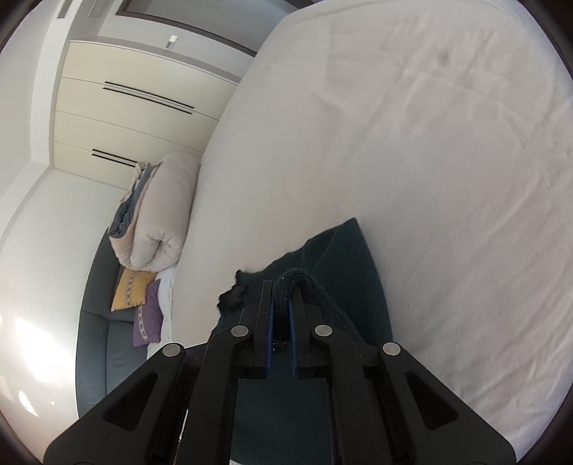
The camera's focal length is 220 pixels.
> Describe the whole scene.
A black gripper is over a dark piece of fabric lying on a broad surface covered with a pale cloth. In the background there is a grey sofa with cushions and rolled-up bedding, next to a pale cabinet. The view is tilted.
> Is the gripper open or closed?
The gripper is closed or nearly closed, with its finger tips close together.
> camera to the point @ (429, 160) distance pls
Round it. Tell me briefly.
Maybe 7 inches.
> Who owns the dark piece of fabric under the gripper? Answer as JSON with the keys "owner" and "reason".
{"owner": null, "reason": "The photo does not show who owns the fabric, so I can't tell."}
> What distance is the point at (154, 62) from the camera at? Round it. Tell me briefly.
Somewhere near 57 inches.
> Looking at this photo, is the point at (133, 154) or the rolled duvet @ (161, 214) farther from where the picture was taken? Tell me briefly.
The point at (133, 154) lies farther out.
